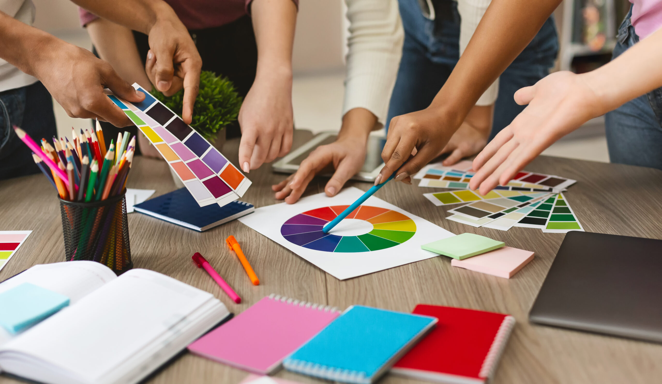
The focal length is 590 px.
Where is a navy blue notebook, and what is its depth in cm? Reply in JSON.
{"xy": [192, 211], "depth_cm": 81.2}
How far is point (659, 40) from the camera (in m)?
0.60
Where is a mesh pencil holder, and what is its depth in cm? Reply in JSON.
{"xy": [97, 232], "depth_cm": 63.0}
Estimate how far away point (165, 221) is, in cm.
80.0
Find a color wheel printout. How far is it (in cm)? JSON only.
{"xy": [349, 237], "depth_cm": 73.3}
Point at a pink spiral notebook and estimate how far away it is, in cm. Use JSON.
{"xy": [264, 334], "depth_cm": 53.5}
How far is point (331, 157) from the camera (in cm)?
94.5
